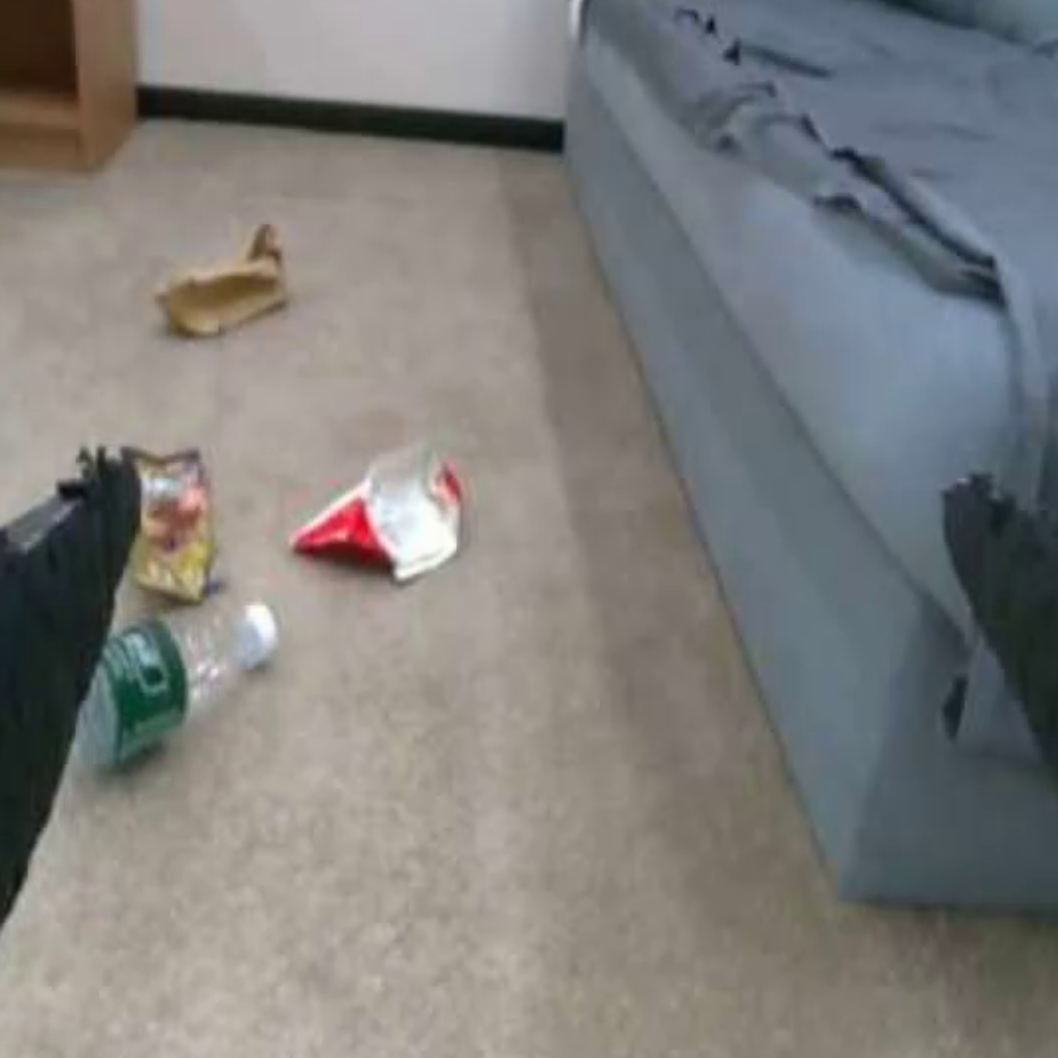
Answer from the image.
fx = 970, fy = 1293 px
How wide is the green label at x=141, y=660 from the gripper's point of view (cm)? 4.7
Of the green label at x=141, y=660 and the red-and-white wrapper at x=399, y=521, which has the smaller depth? green label
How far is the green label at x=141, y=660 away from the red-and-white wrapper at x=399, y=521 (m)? 0.285
